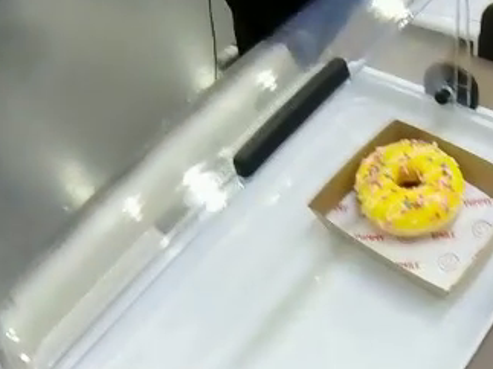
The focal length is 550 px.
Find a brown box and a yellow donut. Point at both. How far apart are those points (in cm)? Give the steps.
Brown box: at (483, 174), depth ≈ 46.4 cm
Yellow donut: at (408, 182), depth ≈ 47.0 cm
Offset in the image plane ≈ 6.7 cm
Depth offset = 47.0 − 46.4 = 0.6 cm
Distance = √(offset in the image plane² + depth offset²) = √(6.7² + 0.6²) = 6.7 cm
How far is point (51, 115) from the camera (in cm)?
214.6
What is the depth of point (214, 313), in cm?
45.4
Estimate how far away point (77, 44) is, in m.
2.458
